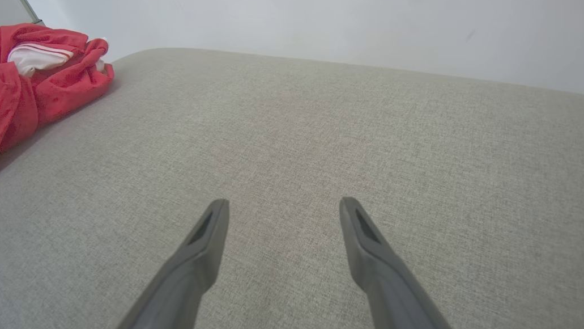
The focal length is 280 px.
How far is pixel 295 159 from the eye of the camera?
0.723ft

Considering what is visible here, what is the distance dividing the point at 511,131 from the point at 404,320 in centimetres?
22.7

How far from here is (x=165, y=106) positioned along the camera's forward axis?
0.320 meters

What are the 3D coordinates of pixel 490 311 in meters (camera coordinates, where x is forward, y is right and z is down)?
(0.123, 0.096, 0.070)

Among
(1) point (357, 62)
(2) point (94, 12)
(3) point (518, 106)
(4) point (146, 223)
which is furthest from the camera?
(2) point (94, 12)

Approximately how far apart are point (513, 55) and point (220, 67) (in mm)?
424

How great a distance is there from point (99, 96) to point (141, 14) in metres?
0.499

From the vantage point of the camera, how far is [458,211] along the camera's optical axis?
166 mm

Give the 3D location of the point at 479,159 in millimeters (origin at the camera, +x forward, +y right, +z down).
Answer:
(197, 134, -4)

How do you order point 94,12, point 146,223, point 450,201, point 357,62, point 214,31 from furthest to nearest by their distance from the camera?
point 94,12
point 214,31
point 357,62
point 146,223
point 450,201

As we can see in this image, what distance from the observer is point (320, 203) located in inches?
7.26

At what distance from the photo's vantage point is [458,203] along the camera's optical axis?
17.0 cm

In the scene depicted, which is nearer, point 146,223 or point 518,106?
point 146,223

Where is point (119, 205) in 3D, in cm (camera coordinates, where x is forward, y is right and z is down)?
(21.4, -13.5, 3.2)

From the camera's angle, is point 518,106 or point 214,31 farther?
point 214,31

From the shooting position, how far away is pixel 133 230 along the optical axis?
0.636ft

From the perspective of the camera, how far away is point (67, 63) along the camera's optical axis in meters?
0.365

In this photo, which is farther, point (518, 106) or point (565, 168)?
point (518, 106)

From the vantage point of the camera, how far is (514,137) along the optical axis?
0.212m

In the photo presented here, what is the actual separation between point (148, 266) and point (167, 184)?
70mm

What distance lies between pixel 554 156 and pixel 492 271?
116 millimetres

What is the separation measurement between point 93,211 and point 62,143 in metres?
0.139

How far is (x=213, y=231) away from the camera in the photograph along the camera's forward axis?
90 mm
